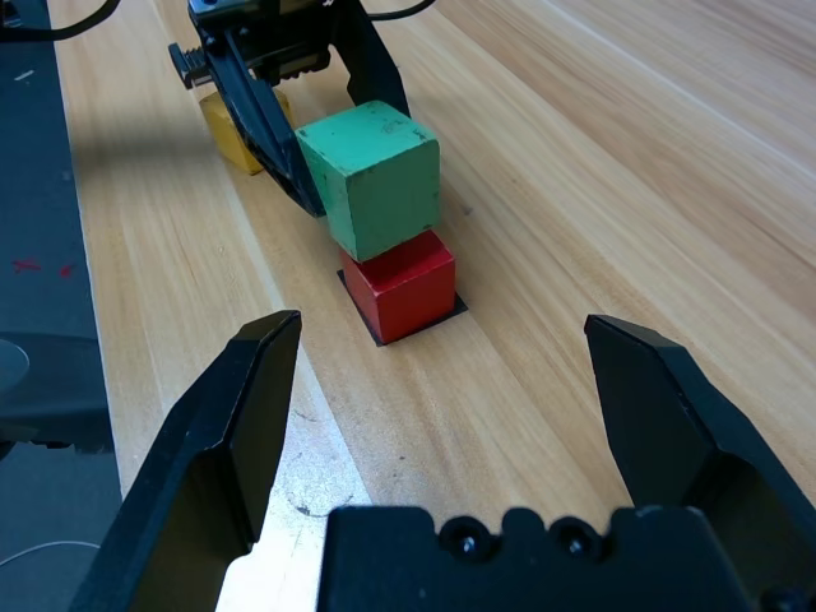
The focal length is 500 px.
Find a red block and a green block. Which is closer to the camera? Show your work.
Red block: at (406, 283), depth: about 21.3 cm
Green block: at (376, 158), depth: about 17.4 cm
Comparison: 17.4 < 21.3
Closer to the camera: green block
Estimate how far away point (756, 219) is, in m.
0.258
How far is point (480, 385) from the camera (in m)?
0.222
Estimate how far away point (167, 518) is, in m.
0.067
